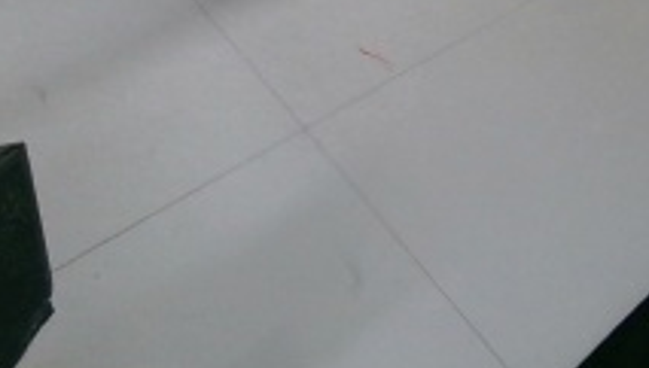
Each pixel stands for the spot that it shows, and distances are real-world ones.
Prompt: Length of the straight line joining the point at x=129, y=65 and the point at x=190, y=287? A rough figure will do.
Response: The segment joining the point at x=129, y=65 and the point at x=190, y=287 has a length of 8 centimetres.

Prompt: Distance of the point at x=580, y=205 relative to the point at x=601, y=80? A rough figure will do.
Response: From the point at x=601, y=80 to the point at x=580, y=205 it is 6 centimetres.

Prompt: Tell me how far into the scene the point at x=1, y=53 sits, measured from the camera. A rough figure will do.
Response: In this image, the depth of the point at x=1, y=53 is roughly 20 centimetres.

